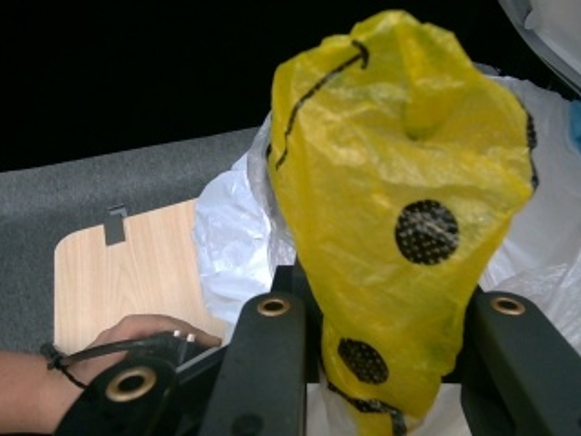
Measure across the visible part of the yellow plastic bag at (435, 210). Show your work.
Physical size ≈ 4.1 cm
Endpoints: (296, 250), (530, 184)
Size in the image = √((530 − 296)² + (250 − 184)²) = 243 px
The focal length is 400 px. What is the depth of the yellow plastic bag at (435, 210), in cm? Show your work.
Depth = focal length × physical size / size in the image = 400 × 4.1 / 243 = 6.7 cm
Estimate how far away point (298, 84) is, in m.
0.064
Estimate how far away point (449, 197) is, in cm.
6.3
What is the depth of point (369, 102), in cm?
6.3
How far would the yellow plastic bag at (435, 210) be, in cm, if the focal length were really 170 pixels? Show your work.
Depth = focal length × physical size / size in the image = 170 × 4.1 / 243 = 2.9 cm
